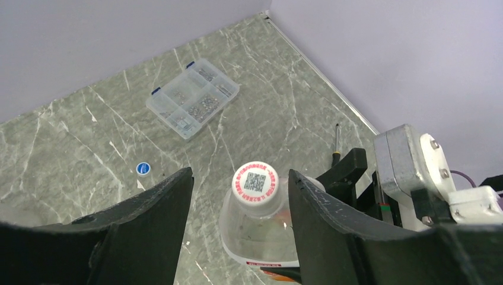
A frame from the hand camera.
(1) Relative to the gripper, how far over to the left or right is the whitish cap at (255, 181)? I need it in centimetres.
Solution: right by 0.9
